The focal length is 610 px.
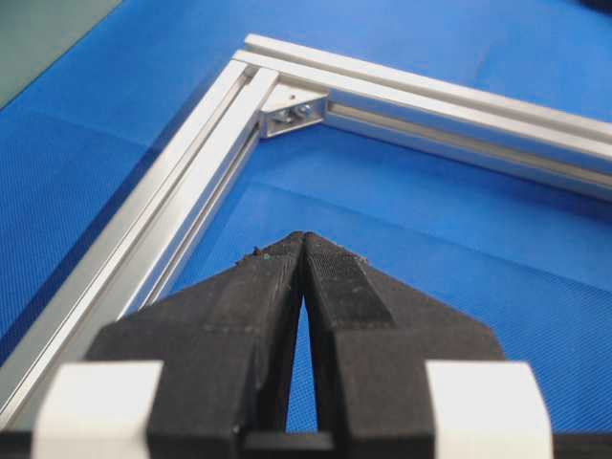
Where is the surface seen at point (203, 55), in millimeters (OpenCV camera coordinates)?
(-59, -109, 391)

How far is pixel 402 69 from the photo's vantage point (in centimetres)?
39.3

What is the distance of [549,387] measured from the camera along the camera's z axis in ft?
0.822

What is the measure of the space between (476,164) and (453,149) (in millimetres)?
16

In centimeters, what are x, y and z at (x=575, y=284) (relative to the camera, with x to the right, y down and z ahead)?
(13.2, 2.8, 28.7)

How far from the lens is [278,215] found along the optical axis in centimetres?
30.4

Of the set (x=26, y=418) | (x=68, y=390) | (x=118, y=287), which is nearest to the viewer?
(x=68, y=390)

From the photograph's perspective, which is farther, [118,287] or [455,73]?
[455,73]

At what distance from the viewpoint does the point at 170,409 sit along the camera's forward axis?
6.2cm

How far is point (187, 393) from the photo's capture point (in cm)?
6.4

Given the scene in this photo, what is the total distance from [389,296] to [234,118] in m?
0.237

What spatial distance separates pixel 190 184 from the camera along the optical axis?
28.0 centimetres

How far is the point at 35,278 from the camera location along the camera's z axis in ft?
0.892

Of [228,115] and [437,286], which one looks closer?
[437,286]

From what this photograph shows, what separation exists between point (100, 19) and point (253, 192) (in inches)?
7.56

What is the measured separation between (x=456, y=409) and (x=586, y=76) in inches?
15.75

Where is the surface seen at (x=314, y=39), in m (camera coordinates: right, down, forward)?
(0.013, -0.125, 0.410)

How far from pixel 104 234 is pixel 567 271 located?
0.215 metres

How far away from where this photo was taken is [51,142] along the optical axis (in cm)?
33.0

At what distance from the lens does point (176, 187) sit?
28.8 cm

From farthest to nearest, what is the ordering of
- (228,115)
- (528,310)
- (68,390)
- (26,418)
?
(228,115) → (528,310) → (26,418) → (68,390)

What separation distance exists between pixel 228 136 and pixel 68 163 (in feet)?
0.290

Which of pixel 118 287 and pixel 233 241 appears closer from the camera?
pixel 118 287
